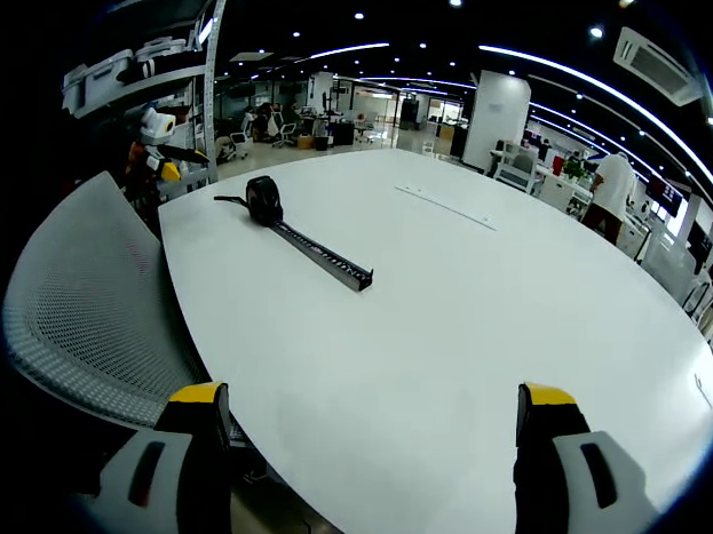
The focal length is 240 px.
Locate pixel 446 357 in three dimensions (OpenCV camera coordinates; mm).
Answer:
(99, 99, 241)

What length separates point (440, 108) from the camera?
531.4cm

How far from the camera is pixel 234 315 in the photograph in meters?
0.267

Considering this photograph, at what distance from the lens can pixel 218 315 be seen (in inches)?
10.38

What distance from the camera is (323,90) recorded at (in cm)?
532.8

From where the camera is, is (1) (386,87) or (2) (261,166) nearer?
(2) (261,166)

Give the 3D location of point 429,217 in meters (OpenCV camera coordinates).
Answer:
(0.163, -0.111, 0.519)

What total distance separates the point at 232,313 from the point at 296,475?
20.0 centimetres

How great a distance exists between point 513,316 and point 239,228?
1.633 ft

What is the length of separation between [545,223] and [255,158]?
4513 mm

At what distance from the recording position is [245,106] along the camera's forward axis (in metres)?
4.858

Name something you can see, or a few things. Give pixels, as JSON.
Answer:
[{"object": "grey mesh chair", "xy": [82, 303]}]

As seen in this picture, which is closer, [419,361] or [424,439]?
[424,439]

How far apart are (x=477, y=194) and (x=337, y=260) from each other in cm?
61.9

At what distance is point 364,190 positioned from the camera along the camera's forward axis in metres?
0.625

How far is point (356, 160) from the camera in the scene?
0.908 m

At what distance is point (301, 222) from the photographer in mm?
457

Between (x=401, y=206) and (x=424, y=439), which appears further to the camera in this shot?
(x=401, y=206)
